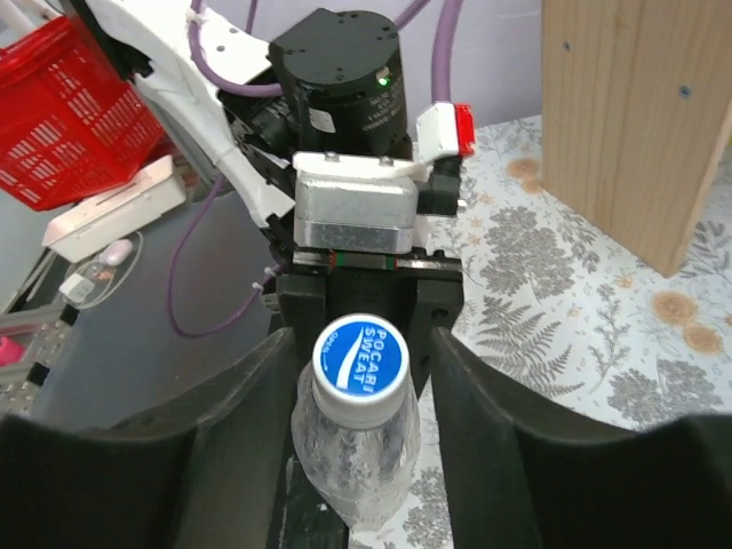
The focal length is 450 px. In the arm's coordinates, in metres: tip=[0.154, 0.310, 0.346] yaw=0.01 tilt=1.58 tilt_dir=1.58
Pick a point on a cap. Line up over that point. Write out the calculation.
Cap: at (359, 353)
Going straight down, the gripper lands at: (362, 337)
Gap right in the picture ≈ 0.001 m
Gap up in the picture ≈ -0.011 m
Picture right, in the arm's axes = (cos(yaw), sin(yaw)) = (cos(0.01), sin(0.01)) = (1.000, 0.010)
Picture up, in the arm's axes = (-sin(yaw), cos(yaw)) = (-0.010, 1.000)
Move = gap right × picture right + gap up × picture up = 0.001 × (1.000, 0.010) + (-0.011) × (-0.010, 1.000) = (0.001, -0.011) m
Target = tip + move = (0.154, 0.310) + (0.001, -0.011) = (0.155, 0.299) m
Distance to move = √(0.001² + (-0.011)²) = 0.011 m
Lined up already (within 0.02 m)? 0.011 < 0.02, so yes
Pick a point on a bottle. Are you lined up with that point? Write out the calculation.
Bottle: at (357, 414)
Going straight down, the gripper lands at: (362, 337)
Gap right in the picture ≈ -0.002 m
Gap up in the picture ≈ -0.026 m
Picture right, in the arm's axes = (cos(yaw), sin(yaw)) = (cos(0.01), sin(0.01)) = (1.000, 0.010)
Picture up, in the arm's axes = (-sin(yaw), cos(yaw)) = (-0.010, 1.000)
Move = gap right × picture right + gap up × picture up = -0.002 × (1.000, 0.010) + (-0.026) × (-0.010, 1.000) = (-0.002, -0.026) m
Target = tip + move = (0.154, 0.310) + (-0.002, -0.026) = (0.152, 0.284) m
Distance to move = √((-0.002)² + (-0.026)²) = 0.026 m
Lined up (within 0.02 m)? 0.026 ≥ 0.02, so no
